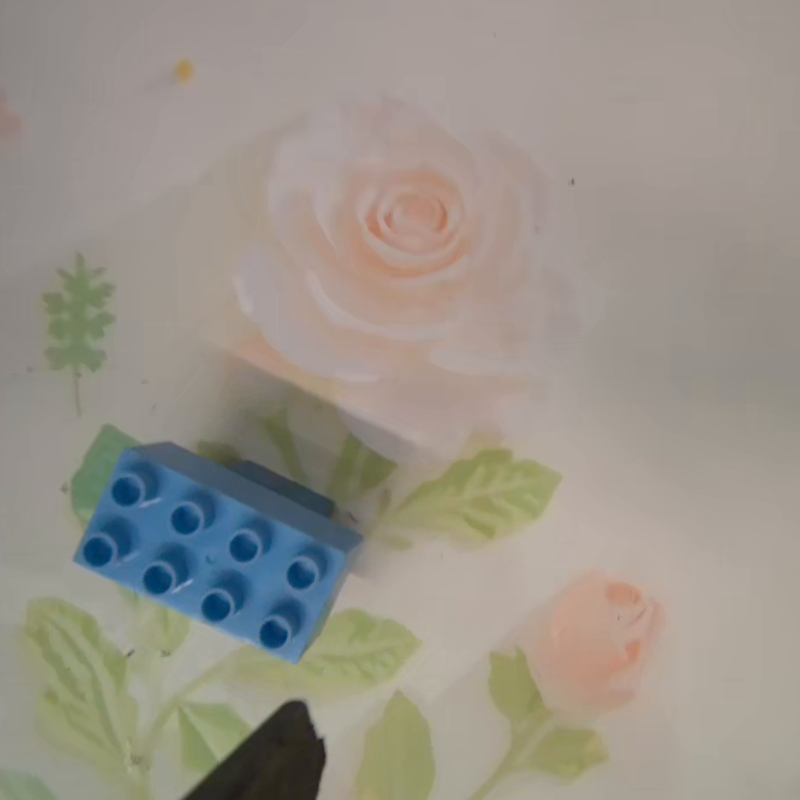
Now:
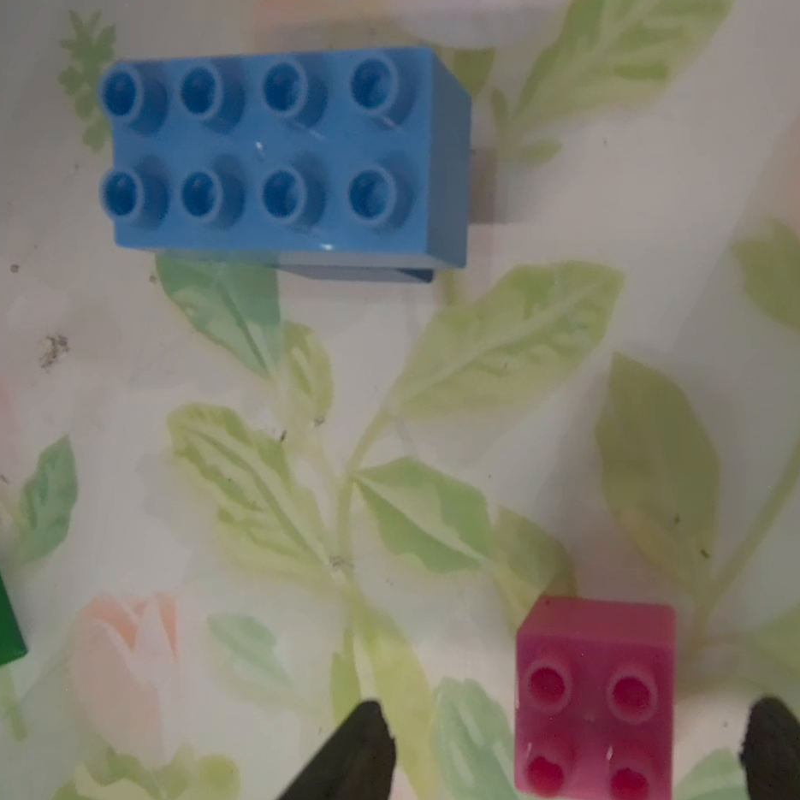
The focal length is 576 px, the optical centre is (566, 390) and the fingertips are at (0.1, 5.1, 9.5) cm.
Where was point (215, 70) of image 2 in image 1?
[200, 513]
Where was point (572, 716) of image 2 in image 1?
out of view
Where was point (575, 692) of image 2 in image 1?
out of view
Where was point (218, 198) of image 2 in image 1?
[172, 587]
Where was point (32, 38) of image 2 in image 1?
[33, 252]
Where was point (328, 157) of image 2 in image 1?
[255, 585]
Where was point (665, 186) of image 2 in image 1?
[466, 600]
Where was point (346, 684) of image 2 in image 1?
out of view
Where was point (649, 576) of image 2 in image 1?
out of view
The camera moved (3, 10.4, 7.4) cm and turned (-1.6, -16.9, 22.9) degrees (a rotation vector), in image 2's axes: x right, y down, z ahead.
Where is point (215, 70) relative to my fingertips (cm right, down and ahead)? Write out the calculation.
Match in image 1: (200, 513)
Lens distortion: small
Without the rotation = (200, 513) rotated by (1.6, 16.9, -22.9) degrees = (465, 569)
Disparity in y = 569 - 70 = 499 px
Pixels from centre = 569 - 390 = 179 px
Depth = (focal length × move down - pixels from centre × move ahead) / disparity = (576 × 10.4 - 179 × 7.4) / 499 = (5990.4 - 1324.6) / 499 = 4665.8 / 499 = 9.4 cm
Right of the camera ≈ -5.7 cm
Down from the camera ≈ -4.9 cm
From the fingertips = (right, down, depth) - fingertips = (-5.7, -4.9, 9.4) - (0.1, 5.1, 9.5) = (-5.8, -10.0, -0.1) cm
Between the fingers? no
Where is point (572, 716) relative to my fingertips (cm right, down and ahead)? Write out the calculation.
Match in image 1: out of view, so can't triangulate
Estimated depth ≈ 11.4 cm
Right of the camera ≈ 0.1 cm
Down from the camera ≈ 6.0 cm
From the fingertips = (right, down, depth) - fingertips = (0.1, 6.0, 11.4) - (0.1, 5.1, 9.5) = (0.0, 0.9, 1.9) cm
Between the fingers? maybe
